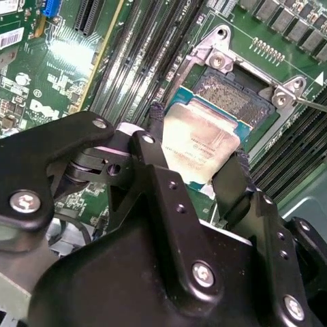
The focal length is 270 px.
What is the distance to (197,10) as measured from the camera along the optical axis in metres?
0.14

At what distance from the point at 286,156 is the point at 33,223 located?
0.562 ft

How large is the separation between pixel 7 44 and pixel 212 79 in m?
0.10

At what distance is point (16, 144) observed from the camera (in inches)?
2.98

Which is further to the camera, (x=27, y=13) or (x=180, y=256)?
(x=27, y=13)

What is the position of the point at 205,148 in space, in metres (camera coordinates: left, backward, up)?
(-0.023, -0.147, 0.008)

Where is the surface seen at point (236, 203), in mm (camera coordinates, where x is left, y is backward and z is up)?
(-35, -128, -19)

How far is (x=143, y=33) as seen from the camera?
0.15 m

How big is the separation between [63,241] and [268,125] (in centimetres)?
23.0

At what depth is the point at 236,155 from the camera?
14.7 cm

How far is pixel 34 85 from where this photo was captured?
0.17m

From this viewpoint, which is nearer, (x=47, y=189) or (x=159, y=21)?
(x=47, y=189)

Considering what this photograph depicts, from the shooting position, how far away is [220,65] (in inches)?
5.92

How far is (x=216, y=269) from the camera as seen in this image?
0.212 feet

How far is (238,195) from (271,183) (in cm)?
8.7

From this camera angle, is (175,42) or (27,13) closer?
(27,13)

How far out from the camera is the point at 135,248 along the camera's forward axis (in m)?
0.07
